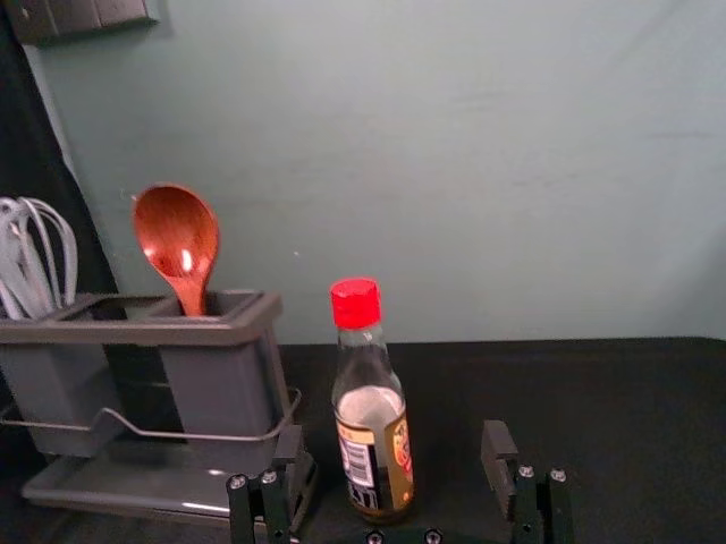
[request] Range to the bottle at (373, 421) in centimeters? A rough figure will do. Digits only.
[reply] 27
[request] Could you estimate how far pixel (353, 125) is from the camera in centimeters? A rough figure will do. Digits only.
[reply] 77
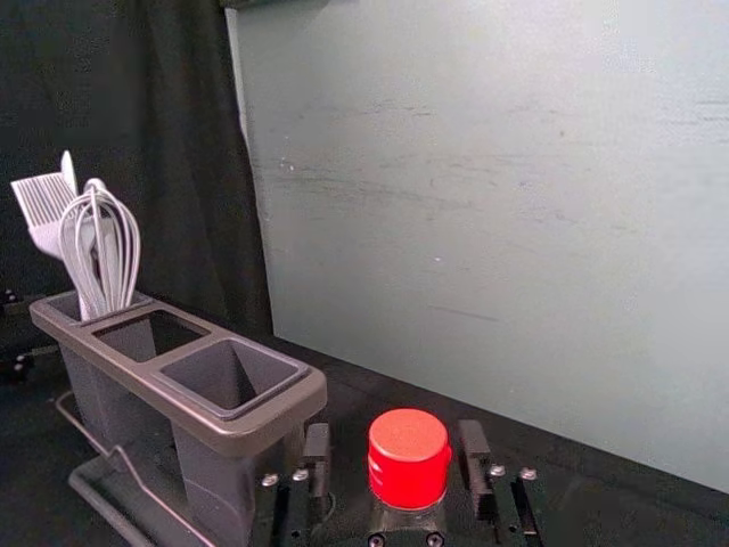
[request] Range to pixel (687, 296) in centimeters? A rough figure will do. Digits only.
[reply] 58
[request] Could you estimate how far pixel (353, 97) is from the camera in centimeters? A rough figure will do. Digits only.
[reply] 76
